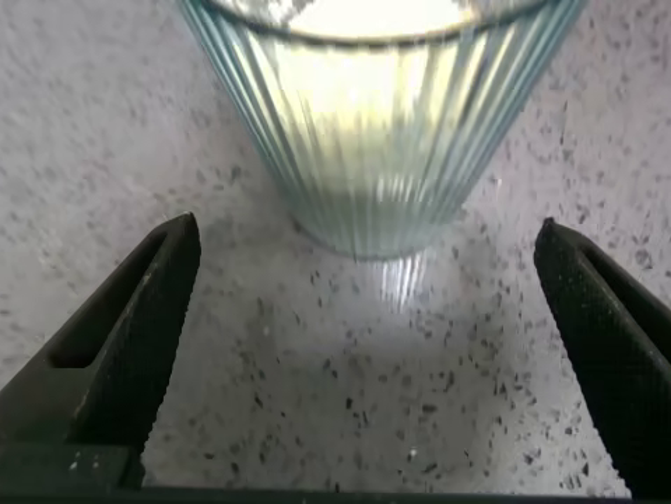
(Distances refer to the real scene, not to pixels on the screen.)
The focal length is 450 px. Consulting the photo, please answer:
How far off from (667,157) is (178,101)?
0.20 meters

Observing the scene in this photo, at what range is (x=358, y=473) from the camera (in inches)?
5.49

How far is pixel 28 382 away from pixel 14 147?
16.7 cm

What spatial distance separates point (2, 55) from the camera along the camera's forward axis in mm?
214

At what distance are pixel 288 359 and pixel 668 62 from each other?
0.19m

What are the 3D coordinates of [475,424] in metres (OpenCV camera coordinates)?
(0.044, 0.054, 0.142)

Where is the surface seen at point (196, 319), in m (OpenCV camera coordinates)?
(-0.050, 0.024, 0.160)

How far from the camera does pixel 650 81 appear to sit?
0.593 ft

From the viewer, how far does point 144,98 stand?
7.76 inches

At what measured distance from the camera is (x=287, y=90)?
7.5 cm

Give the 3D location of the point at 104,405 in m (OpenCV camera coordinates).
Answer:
(-0.038, 0.025, 0.073)

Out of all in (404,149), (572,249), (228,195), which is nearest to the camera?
(404,149)

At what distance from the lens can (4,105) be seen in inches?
7.97

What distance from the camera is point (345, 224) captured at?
0.435 feet

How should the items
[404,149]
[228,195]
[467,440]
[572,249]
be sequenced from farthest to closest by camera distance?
[228,195]
[467,440]
[572,249]
[404,149]

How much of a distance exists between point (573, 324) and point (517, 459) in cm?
5.5

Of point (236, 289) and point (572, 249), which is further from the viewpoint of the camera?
point (236, 289)

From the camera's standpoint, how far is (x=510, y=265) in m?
0.16

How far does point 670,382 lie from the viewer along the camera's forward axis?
0.249ft

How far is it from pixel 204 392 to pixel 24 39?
198mm

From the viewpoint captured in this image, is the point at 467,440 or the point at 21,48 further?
the point at 21,48

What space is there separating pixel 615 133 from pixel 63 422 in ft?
0.64

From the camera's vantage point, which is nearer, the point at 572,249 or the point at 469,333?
the point at 572,249
